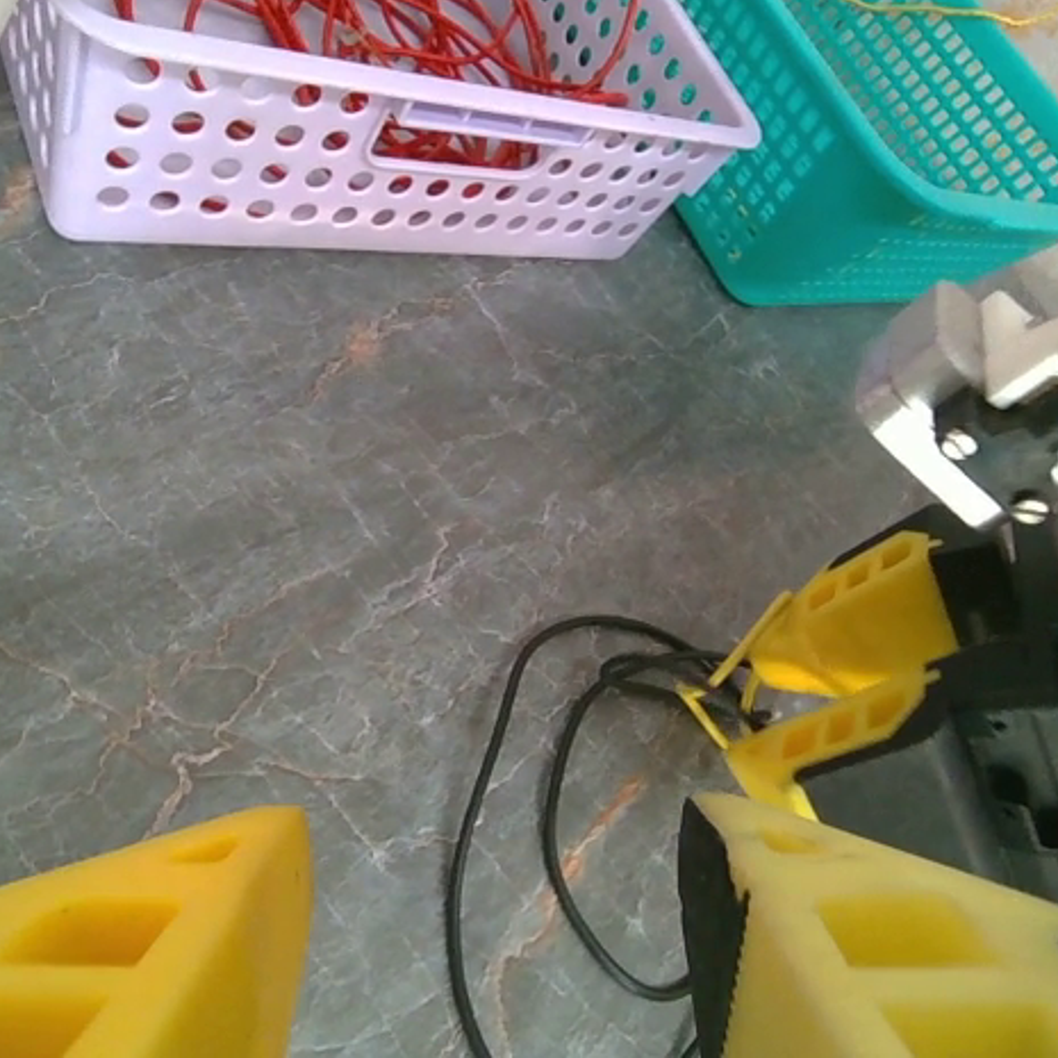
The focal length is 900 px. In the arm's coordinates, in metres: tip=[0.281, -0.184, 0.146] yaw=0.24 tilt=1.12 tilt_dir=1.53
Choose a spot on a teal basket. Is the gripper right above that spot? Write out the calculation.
Teal basket: at (879, 164)
Spot straight below the gripper: (187, 982)
Gap right in the image ≈ 0.175 m
Gap up in the image ≈ 0.266 m
Image right, in the arm's axes = (cos(yaw), sin(yaw)) = (cos(0.24), sin(0.24)) = (0.971, 0.238)
Image up, in the arm's axes = (-sin(yaw), cos(yaw)) = (-0.238, 0.971)
Move = gap right × image right + gap up × image up = 0.175 × (0.971, 0.238) + 0.266 × (-0.238, 0.971) = (0.107, 0.300) m
Goal = tip + move = (0.281, -0.184) + (0.107, 0.300) = (0.388, 0.116) m
Length of the move = √(0.107² + 0.300²) = 0.319 m
Lined up (within 0.02 m)? 0.319 ≥ 0.02, so no
